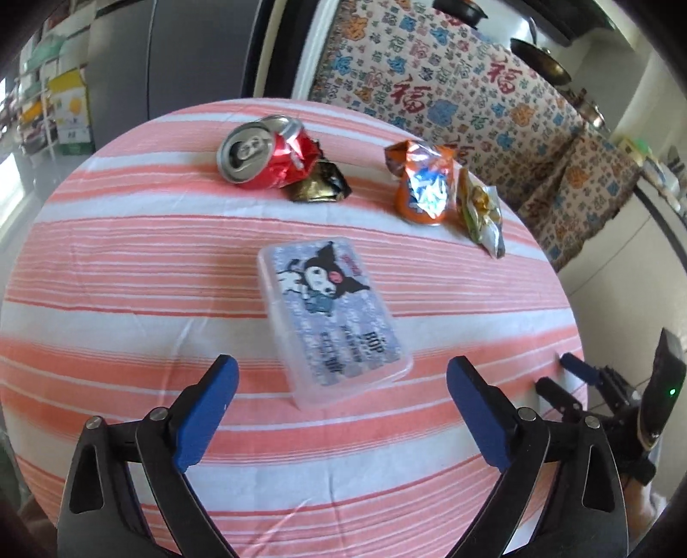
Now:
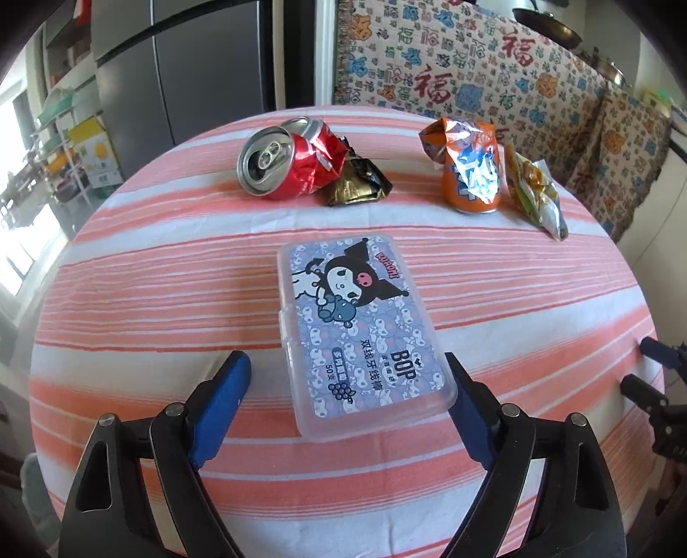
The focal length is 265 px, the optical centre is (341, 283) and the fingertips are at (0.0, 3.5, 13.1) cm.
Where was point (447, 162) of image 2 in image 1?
[404, 177]
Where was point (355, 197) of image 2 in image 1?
[317, 196]
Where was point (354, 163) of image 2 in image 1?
[322, 166]
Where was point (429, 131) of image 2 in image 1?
[393, 148]
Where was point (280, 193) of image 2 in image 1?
[253, 183]
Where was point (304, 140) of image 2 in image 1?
[283, 139]
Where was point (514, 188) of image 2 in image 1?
[461, 207]
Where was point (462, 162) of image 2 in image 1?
[416, 179]
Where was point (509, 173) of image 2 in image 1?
[459, 193]
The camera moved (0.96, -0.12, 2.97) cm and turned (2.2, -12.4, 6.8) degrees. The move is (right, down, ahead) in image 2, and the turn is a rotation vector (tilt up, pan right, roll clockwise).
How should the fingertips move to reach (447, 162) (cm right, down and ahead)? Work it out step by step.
Same point in image 1: (404, 177)
Lens distortion: too large to triangulate
Estimated depth ≈ 17.7 cm
Right of the camera ≈ 8.2 cm
Down from the camera ≈ -9.3 cm
Offset = (right, down, depth) - fingertips = (8.2, -9.3, 17.7) - (0.0, 3.5, 13.1) = (8.2, -12.8, 4.6) cm
Between the fingers? no
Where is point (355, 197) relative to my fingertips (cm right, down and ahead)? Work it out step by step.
Same point in image 1: (317, 196)
Lens distortion: too large to triangulate
Estimated depth ≈ 19.4 cm
Right of the camera ≈ 1.1 cm
Down from the camera ≈ -6.6 cm
Offset = (right, down, depth) - fingertips = (1.1, -6.6, 19.4) - (0.0, 3.5, 13.1) = (1.1, -10.1, 6.3) cm
Between the fingers? no
